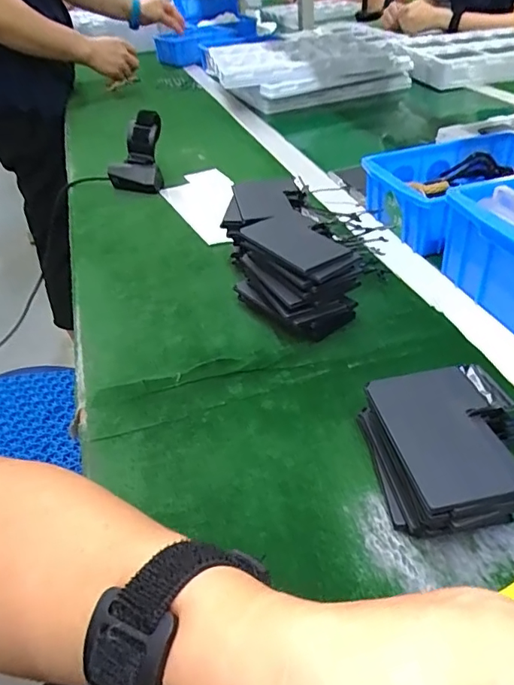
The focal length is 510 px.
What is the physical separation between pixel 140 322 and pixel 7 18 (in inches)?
29.77

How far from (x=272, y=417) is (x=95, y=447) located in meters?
0.121

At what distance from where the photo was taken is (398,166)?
0.579m

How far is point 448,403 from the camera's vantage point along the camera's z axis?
0.284 metres

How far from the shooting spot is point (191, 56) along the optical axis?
1450 mm

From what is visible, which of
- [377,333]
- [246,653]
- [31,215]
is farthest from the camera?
[31,215]

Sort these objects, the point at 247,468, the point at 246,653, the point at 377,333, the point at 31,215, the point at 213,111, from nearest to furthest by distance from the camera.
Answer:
the point at 246,653
the point at 247,468
the point at 377,333
the point at 213,111
the point at 31,215

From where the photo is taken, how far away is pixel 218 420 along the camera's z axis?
352mm

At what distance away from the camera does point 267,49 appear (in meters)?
1.090

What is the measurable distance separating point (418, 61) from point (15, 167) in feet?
3.180

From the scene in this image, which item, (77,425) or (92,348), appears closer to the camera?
(77,425)

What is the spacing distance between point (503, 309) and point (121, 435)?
1.018 ft

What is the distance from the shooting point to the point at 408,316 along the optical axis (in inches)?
16.80

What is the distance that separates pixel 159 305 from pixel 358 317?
0.595 feet

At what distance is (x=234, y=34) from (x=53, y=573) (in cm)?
167.8

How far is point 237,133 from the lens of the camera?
2.642 ft

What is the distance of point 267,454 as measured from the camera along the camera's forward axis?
32.7 centimetres

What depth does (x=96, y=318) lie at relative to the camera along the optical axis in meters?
0.462

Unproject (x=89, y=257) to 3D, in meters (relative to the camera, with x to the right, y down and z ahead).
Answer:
(-0.183, -0.093, 0.555)

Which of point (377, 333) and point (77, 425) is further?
point (377, 333)

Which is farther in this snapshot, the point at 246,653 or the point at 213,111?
the point at 213,111

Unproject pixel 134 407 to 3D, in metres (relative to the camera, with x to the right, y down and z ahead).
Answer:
(-0.088, 0.047, 0.366)

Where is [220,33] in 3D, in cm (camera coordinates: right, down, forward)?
(-10.9, -92.8, 152.5)
